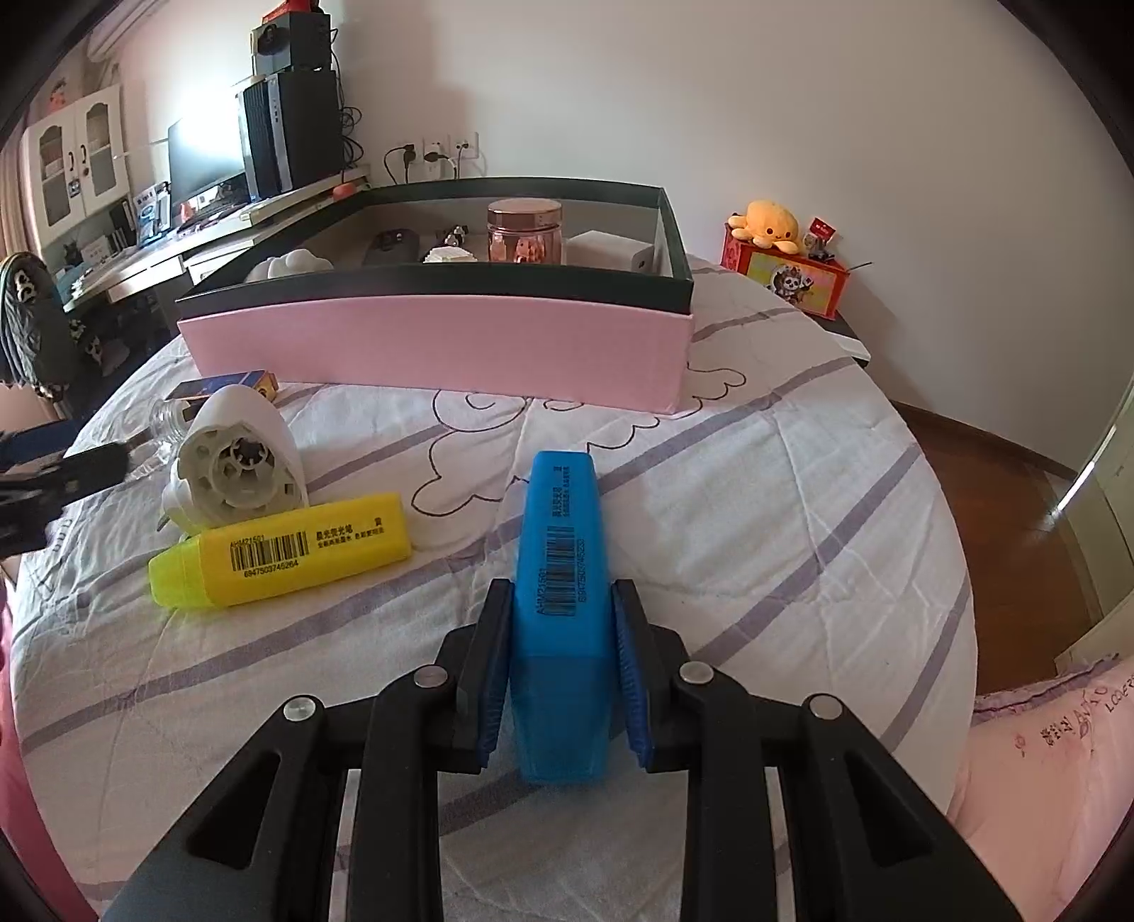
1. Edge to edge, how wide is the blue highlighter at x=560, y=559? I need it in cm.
roughly 2.4 cm
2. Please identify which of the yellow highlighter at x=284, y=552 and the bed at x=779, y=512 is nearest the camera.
the yellow highlighter
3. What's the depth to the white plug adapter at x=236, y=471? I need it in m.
Its depth is about 0.128 m.
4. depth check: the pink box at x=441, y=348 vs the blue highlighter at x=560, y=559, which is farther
Farther: the pink box
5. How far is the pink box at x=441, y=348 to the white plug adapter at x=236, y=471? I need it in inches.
Around 3.8 in, point to point.
